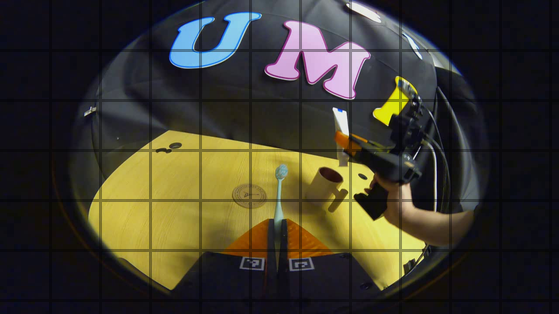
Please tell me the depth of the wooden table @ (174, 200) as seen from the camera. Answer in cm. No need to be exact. About 24 cm.
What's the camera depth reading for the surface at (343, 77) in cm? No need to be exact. About 40 cm.
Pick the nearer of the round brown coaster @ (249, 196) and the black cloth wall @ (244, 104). The round brown coaster.
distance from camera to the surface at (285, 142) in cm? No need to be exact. About 59 cm.
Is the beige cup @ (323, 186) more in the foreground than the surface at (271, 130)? Yep.
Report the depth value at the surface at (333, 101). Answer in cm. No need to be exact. About 47 cm.
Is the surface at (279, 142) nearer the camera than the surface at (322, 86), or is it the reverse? The surface at (322, 86).
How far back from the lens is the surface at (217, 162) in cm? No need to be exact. About 41 cm.
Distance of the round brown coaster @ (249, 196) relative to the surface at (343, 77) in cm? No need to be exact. About 56 cm.
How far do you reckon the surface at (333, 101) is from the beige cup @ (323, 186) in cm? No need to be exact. About 38 cm.
